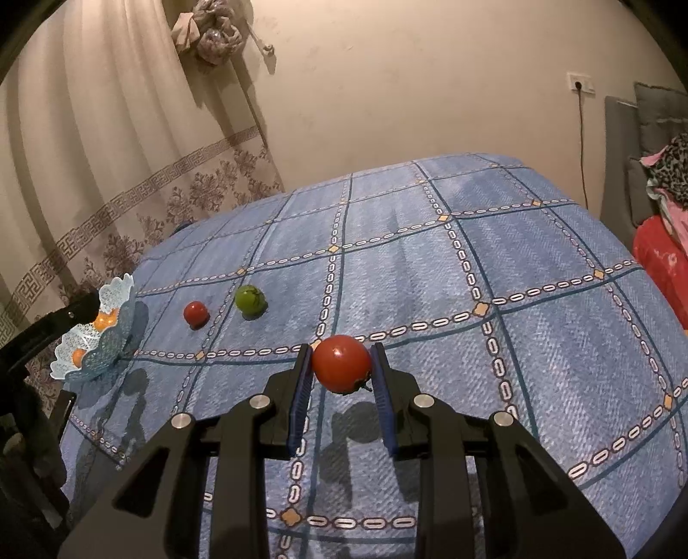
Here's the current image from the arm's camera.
the green tomato at <249, 299> width (real): 3.2 cm.
the basket at <115, 287> vs the small red tomato at <195, 314> nearer: The small red tomato.
the green tomato at <249, 299> depth from viewpoint: 24.0 cm.
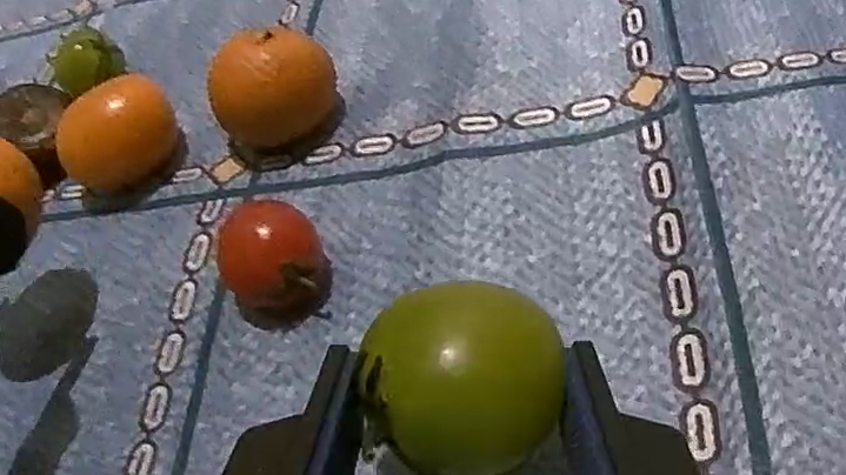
the red tomato at <268, 252> width (real): 2.6 cm.
the red tomato at <268, 252> depth from viewpoint: 16.5 cm.
